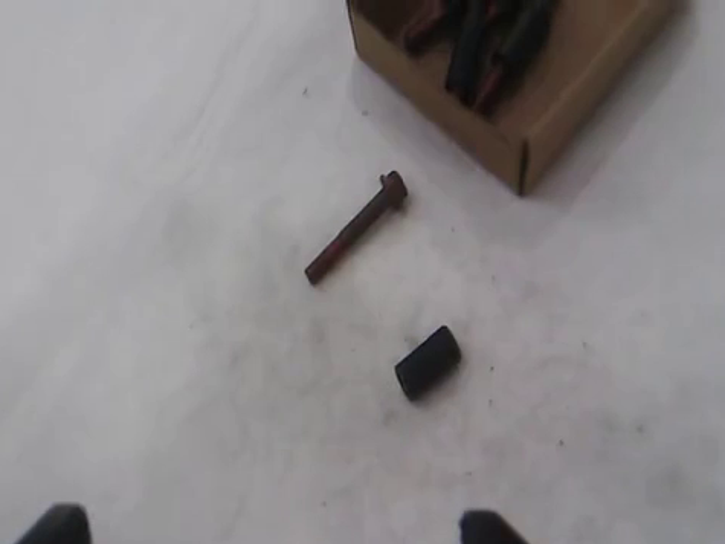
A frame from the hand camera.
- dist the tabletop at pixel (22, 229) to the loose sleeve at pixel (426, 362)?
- About 257 mm.
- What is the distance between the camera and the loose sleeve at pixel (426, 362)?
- About 354 mm.
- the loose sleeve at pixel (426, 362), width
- About 20 mm.
